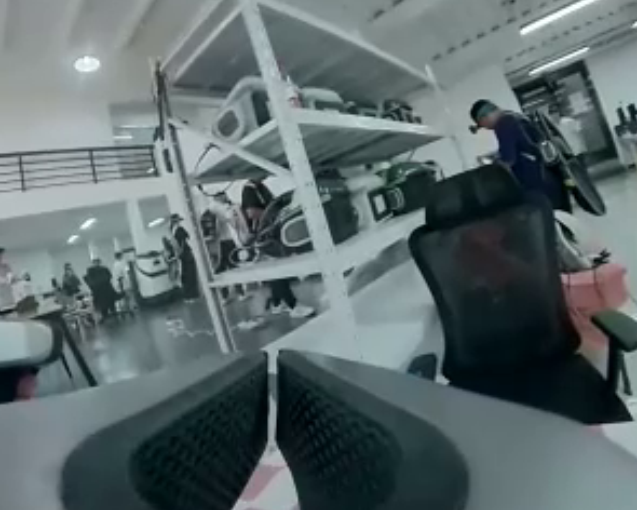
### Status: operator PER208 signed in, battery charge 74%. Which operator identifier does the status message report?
The status message reports the operator identifier PER208.

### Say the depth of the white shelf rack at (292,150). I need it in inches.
32.4 inches

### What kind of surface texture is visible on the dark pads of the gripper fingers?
The pads have a repeating, bumpy grid-like texture.

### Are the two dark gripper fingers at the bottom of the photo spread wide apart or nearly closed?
The two gripper fingers are nearly closed, with only a narrow gap between them.

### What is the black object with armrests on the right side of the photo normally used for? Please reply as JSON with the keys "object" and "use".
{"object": "office chair", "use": "sitting on, typically at a desk"}

